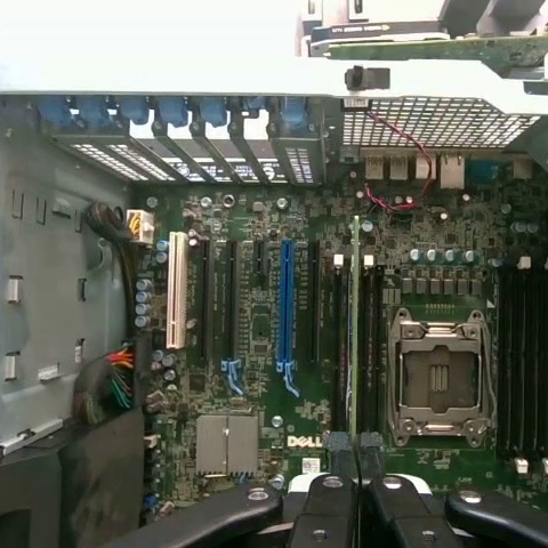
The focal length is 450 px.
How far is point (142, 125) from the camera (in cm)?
23.4
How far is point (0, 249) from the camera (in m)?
0.213
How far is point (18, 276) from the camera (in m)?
0.227
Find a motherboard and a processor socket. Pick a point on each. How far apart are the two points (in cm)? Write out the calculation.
Motherboard: pixel (309, 313), depth ≈ 34.1 cm
Processor socket: pixel (438, 379), depth ≈ 33.6 cm
Gap across the image ≈ 10.8 cm
Depth gap = 34.1 - 33.6 = 0.5 cm
Total distance = √(gap across the image² + depth gap²) = √(10.8² + 0.5²) = 10.8 cm
